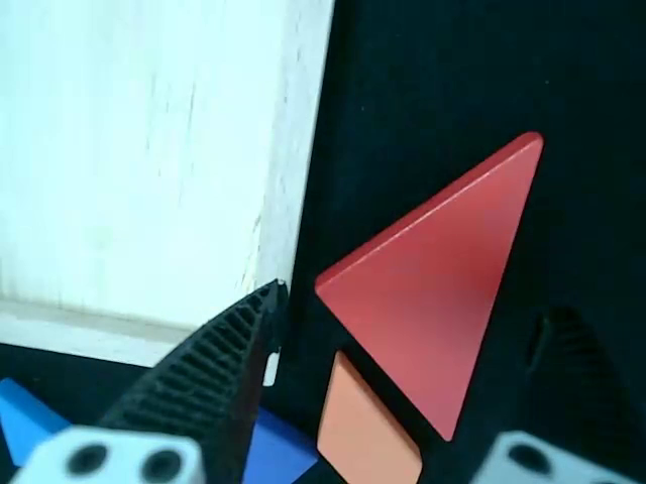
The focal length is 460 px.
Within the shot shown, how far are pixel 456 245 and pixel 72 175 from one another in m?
0.10

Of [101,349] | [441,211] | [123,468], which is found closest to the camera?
[123,468]

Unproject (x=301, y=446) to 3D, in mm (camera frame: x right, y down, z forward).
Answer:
(-5, 69, 150)

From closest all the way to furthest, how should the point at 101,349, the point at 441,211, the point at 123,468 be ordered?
the point at 123,468 → the point at 441,211 → the point at 101,349

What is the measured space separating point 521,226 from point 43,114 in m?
0.13

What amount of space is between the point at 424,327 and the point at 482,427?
0.05 metres

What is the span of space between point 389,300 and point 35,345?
107 mm

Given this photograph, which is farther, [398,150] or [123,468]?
[398,150]

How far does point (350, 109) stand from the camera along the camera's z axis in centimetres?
11.3

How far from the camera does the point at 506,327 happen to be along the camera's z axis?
136 millimetres

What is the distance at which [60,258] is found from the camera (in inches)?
5.19

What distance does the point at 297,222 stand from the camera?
0.12 metres

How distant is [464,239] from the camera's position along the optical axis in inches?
4.57

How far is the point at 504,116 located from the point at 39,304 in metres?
0.14

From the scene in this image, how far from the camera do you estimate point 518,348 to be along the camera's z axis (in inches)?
5.45

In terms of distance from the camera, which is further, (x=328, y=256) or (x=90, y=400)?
(x=90, y=400)

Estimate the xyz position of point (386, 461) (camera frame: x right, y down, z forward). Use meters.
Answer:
(0.022, 0.073, 0.148)

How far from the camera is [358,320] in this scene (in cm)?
12.6

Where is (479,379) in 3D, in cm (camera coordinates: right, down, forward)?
(5.1, 4.5, 14.4)

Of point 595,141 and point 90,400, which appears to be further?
point 90,400

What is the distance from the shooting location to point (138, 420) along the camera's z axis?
0.270 ft

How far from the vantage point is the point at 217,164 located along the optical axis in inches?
4.66

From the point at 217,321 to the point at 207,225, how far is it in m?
0.03
